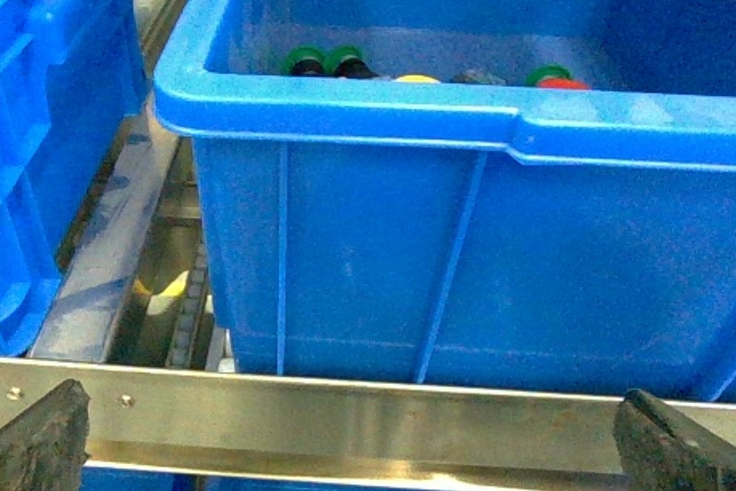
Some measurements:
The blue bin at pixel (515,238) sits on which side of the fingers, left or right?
right
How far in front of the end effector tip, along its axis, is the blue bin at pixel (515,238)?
5 in
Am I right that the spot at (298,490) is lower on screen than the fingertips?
yes
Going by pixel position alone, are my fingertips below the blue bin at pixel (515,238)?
yes
